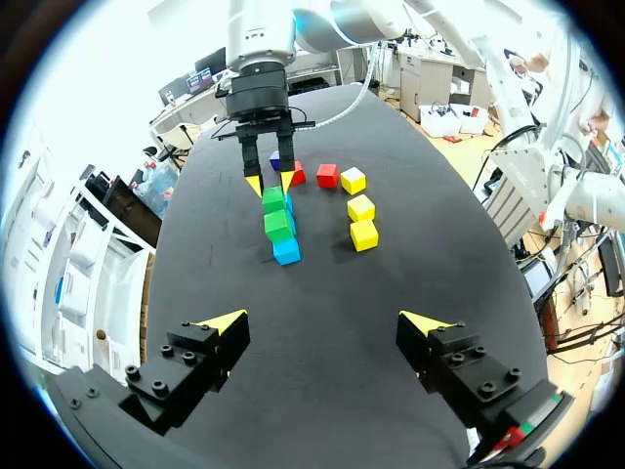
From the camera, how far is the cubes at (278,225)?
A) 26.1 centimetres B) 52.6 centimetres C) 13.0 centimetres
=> A
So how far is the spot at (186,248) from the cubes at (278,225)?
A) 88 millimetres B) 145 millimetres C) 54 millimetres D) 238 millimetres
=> D
